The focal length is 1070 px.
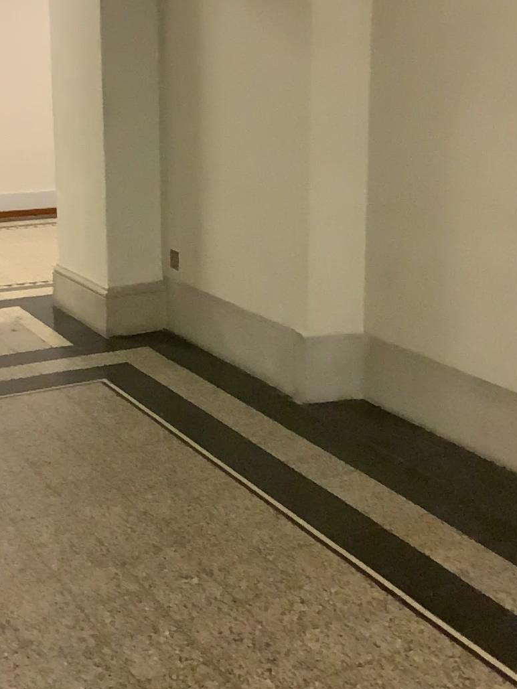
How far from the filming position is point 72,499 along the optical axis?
3.68 m

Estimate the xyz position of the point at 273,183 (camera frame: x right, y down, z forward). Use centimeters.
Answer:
(7, -70, 461)

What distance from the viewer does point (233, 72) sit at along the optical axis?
484 centimetres

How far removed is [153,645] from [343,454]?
4.75ft

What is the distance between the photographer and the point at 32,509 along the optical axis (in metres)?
3.59

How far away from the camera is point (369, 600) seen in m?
3.08

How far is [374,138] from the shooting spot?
175 inches

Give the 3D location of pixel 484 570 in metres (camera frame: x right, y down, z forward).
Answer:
(0.66, 0.66, 3.24)

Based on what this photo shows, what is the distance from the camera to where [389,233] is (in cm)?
445

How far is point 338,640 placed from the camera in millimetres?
2882

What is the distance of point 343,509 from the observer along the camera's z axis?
3.64 meters

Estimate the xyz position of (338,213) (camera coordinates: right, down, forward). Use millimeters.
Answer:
(342, -557, 4539)

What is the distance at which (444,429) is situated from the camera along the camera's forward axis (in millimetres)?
4309
